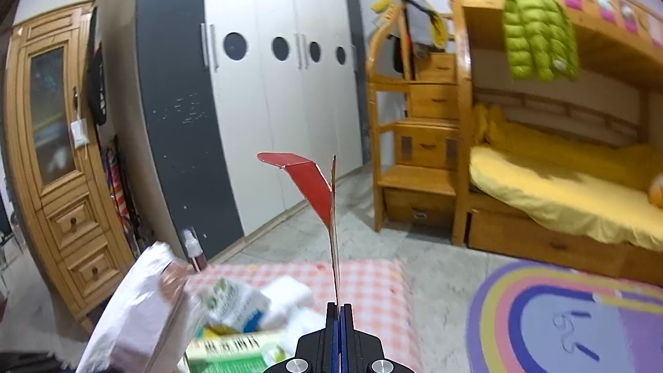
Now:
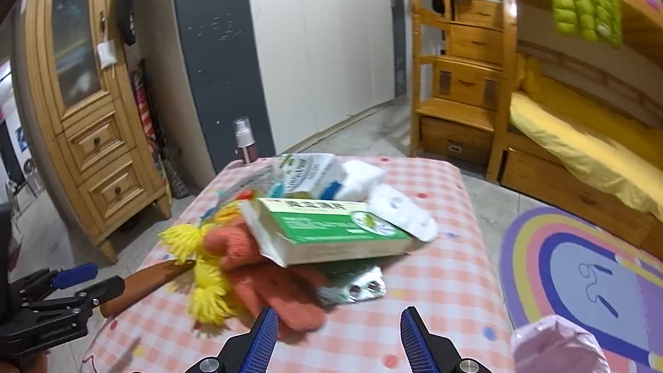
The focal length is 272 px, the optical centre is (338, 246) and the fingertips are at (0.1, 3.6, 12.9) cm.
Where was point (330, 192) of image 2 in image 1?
[252, 322]
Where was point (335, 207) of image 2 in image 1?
[250, 345]
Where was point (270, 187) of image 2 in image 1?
[199, 320]
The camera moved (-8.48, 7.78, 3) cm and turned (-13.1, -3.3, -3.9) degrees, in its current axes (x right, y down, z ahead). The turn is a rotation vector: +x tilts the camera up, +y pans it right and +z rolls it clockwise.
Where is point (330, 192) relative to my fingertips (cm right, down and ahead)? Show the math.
Match in image 1: (252, 322)
Lens distortion: too large to triangulate
Estimated depth ≈ 32.0 cm
Right of the camera = (x - centre x) * depth / focal length = (330 - 338) * 32.0 / 272 = -0.9 cm
Down from the camera = (y - centre y) * depth / focal length = (192 - 246) * 32.0 / 272 = -6.4 cm
Offset = (right, down, depth) - fingertips = (-0.9, -6.4, 32.0) - (0.1, 3.6, 12.9) = (-1.0, -10.0, 19.1) cm
Would closing now pinch that exact spot? no
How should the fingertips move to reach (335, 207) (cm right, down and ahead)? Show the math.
Match in image 1: (250, 345)
Lens distortion: too large to triangulate
Estimated depth ≈ 27.1 cm
Right of the camera = (x - centre x) * depth / focal length = (335 - 338) * 27.1 / 272 = -0.3 cm
Down from the camera = (y - centre y) * depth / focal length = (207 - 246) * 27.1 / 272 = -3.9 cm
Offset = (right, down, depth) - fingertips = (-0.3, -3.9, 27.1) - (0.1, 3.6, 12.9) = (-0.4, -7.5, 14.2) cm
Would closing now pinch that exact spot? no
